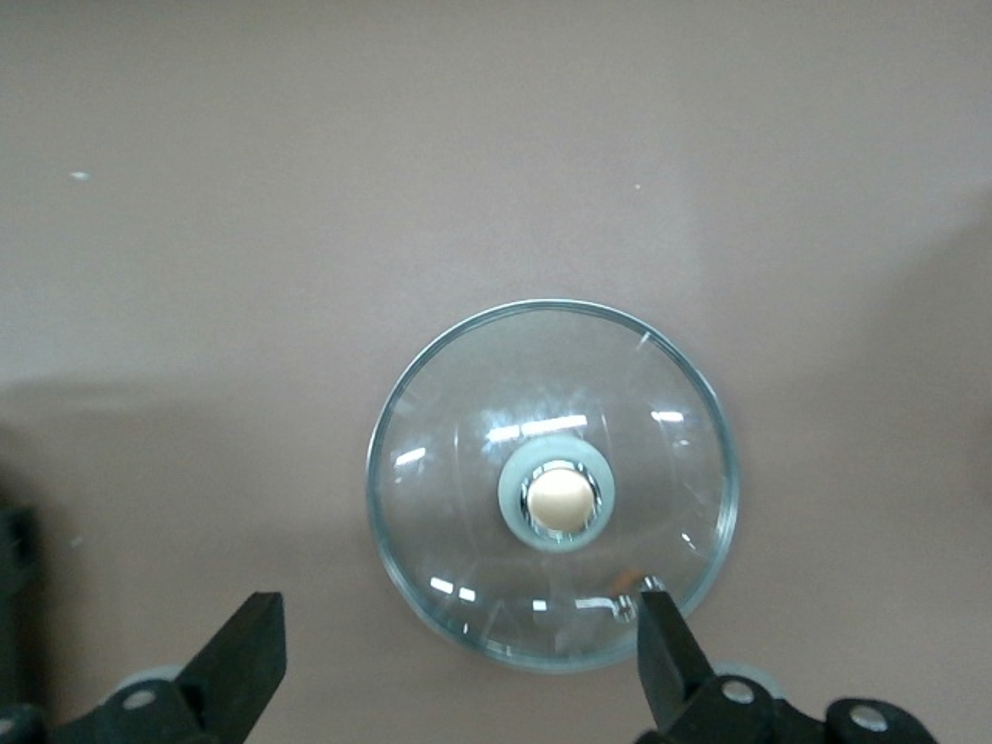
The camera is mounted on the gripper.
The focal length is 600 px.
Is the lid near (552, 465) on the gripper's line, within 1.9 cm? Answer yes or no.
no

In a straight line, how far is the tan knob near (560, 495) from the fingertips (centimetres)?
18.4

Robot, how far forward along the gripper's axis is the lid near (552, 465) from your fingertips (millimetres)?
188

